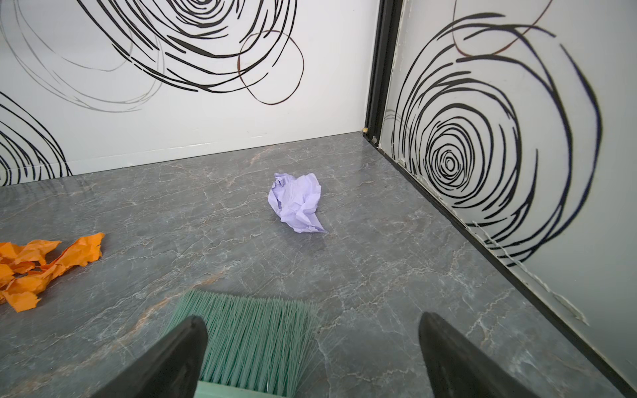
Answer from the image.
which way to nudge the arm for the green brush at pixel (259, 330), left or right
Left, I think.
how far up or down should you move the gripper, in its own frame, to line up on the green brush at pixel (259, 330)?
Shift 0.092 metres down.
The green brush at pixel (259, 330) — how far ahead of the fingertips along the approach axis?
Something like 0.061 metres.
